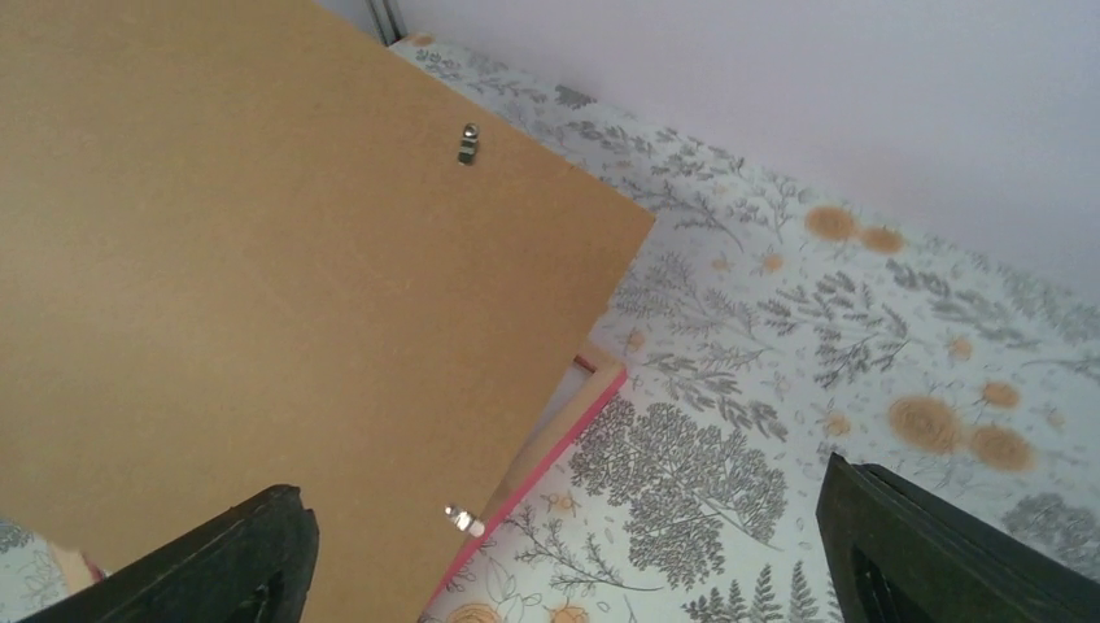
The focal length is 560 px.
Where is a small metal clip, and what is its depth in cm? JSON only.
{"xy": [467, 148], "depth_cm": 29.5}
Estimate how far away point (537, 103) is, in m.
0.62
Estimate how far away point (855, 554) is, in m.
0.09
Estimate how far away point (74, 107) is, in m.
0.28
